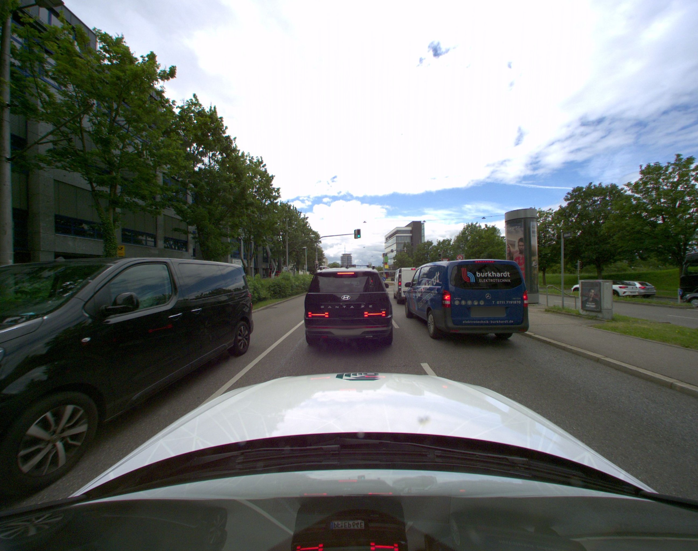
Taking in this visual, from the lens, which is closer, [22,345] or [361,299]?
[22,345]

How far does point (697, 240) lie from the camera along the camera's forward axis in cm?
2164

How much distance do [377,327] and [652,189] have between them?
32557mm

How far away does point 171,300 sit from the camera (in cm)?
320

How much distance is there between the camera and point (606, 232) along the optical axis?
30.2 m

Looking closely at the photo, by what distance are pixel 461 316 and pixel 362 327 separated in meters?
2.16

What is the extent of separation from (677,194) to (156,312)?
32.4m

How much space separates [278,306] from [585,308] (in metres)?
13.1

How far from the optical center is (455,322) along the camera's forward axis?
216 inches

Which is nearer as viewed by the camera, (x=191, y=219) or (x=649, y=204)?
(x=191, y=219)

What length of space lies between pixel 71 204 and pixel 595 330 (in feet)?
76.7

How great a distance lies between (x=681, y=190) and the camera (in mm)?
20034

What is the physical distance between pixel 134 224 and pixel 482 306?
22.5 m

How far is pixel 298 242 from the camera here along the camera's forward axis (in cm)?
4461

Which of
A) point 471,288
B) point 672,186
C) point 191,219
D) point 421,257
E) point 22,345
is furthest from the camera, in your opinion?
point 421,257

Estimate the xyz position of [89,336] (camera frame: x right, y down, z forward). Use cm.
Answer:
(-244, 57, 241)

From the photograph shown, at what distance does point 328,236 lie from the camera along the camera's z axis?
28979 millimetres

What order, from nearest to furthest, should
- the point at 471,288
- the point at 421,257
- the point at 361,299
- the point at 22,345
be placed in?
1. the point at 22,345
2. the point at 361,299
3. the point at 471,288
4. the point at 421,257

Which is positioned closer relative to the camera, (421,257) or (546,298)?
(546,298)

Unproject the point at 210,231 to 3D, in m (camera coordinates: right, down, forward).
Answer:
(-10.50, -3.09, 19.07)

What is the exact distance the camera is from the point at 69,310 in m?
2.60

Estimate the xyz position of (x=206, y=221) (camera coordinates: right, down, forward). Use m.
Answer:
(-9.73, -3.45, 17.30)

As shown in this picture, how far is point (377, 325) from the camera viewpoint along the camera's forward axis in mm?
4986
